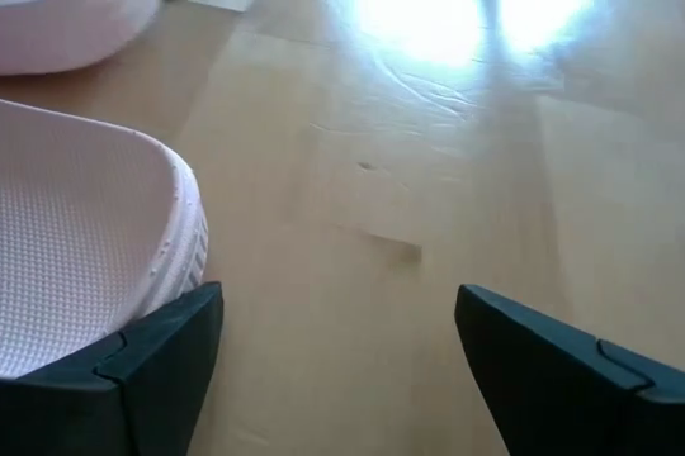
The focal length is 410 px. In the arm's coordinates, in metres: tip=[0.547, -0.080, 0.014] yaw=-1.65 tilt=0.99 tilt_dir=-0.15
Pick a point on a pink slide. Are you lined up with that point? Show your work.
Pink slide: at (45, 228)
Where the gripper would land if lowered straight down: (323, 322)
Gap right in the image ≈ -0.083 m
Gap up in the image ≈ 0.023 m
Image right, in the arm's axes = (cos(yaw), sin(yaw)) = (cos(-1.65), sin(-1.65)) = (-0.079, -0.997)
Image up, in the arm's axes = (-sin(yaw), cos(yaw)) = (0.997, -0.079)
Move = gap right × image right + gap up × image up = -0.083 × (-0.079, -0.997) + 0.023 × (0.997, -0.079) = (0.029, 0.081) m
Target = tip + move = (0.547, -0.080) + (0.029, 0.081) = (0.576, 0.001) m
Distance to move = √(0.029² + 0.081²) = 0.086 m
Lined up (within 0.02 m)? 0.086 ≥ 0.02, so no
